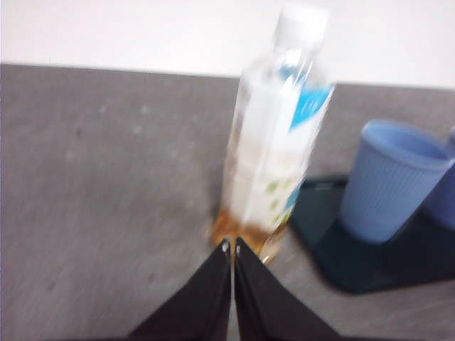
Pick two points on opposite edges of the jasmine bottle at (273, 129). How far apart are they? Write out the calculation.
Real span ≈ 6.1 cm
Edges: (233, 115), (314, 143)
Span in pixels = √((314 - 233)² + (143 - 115)²) = 86 px
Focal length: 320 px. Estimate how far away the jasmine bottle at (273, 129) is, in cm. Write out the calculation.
Distance = focal length × real span / span in pixels = 320 × 6.1 / 86 = 22.7 cm
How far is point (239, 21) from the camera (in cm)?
70.3
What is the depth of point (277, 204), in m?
0.244
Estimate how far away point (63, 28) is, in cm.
62.0
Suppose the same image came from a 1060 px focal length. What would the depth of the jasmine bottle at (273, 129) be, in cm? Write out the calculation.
Distance = focal length × real span / span in pixels = 1060 × 6.1 / 86 = 75.2 cm
